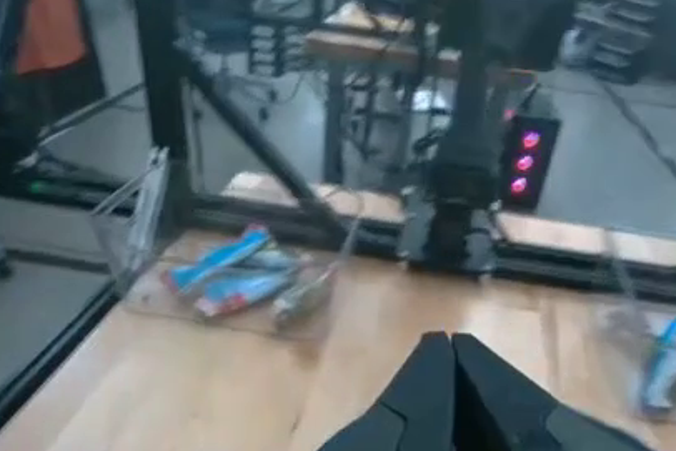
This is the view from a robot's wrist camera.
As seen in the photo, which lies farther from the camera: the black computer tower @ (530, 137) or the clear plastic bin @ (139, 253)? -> the black computer tower
